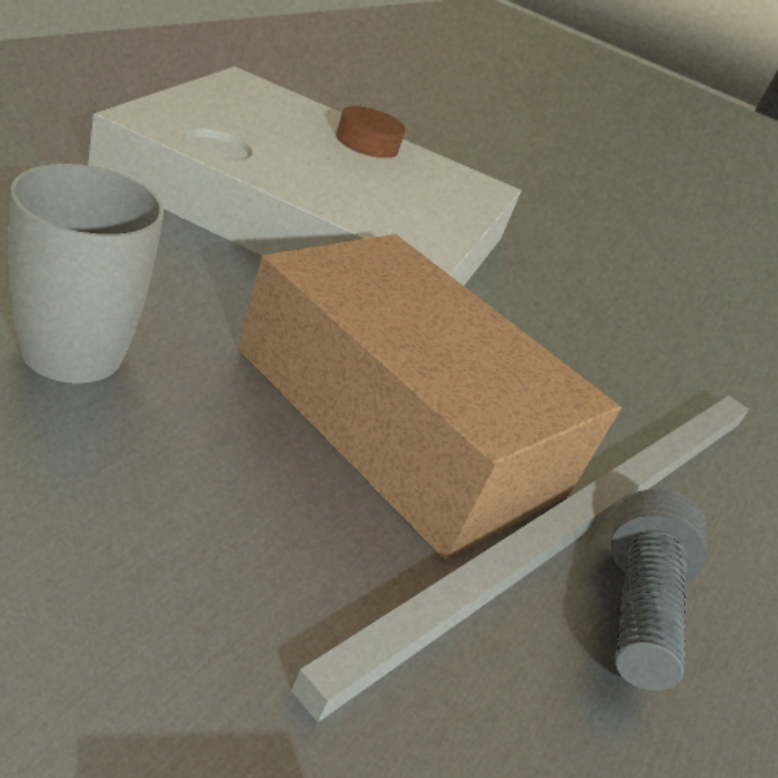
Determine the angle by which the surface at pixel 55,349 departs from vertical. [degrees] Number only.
10

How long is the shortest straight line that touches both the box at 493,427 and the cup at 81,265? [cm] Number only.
4

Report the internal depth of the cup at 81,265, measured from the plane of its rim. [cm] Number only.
6

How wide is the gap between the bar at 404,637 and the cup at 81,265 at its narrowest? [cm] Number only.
13

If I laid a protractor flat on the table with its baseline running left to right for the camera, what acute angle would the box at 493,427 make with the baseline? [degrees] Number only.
47

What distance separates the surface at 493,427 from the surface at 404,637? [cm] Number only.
7

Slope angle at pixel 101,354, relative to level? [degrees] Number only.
80

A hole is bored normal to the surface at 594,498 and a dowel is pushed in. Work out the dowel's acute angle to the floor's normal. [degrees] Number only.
0

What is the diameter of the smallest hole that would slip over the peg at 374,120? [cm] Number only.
4

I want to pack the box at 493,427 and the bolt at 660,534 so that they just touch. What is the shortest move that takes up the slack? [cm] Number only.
2

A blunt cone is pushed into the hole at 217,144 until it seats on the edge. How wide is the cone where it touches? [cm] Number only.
4

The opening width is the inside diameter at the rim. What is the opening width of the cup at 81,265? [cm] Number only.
5

